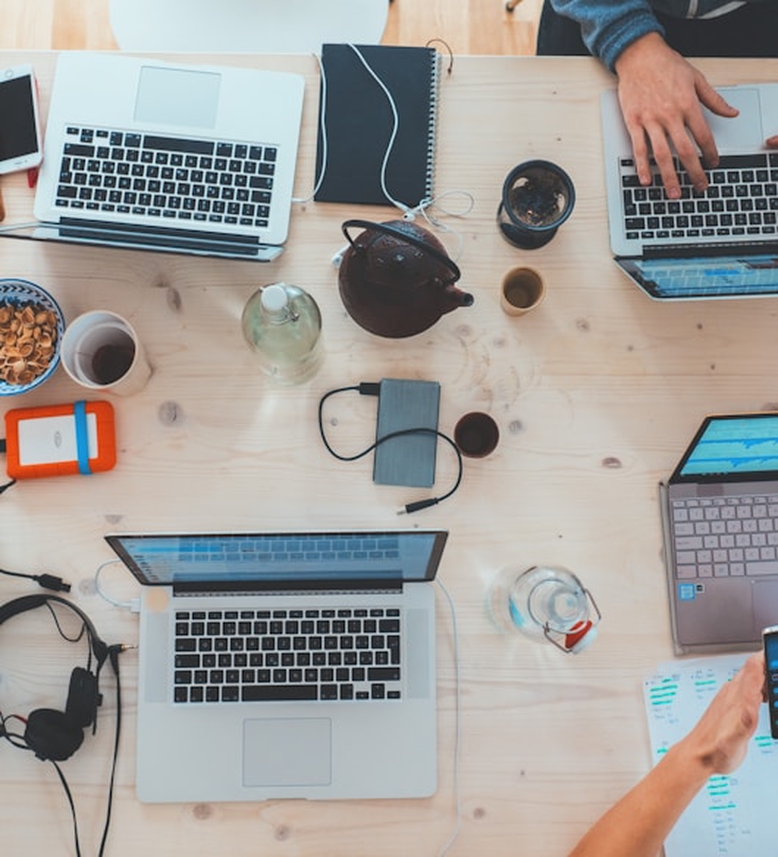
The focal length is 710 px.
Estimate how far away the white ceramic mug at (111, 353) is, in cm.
98.8
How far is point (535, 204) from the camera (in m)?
1.031
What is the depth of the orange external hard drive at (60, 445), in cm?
99.6
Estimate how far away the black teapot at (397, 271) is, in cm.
86.0
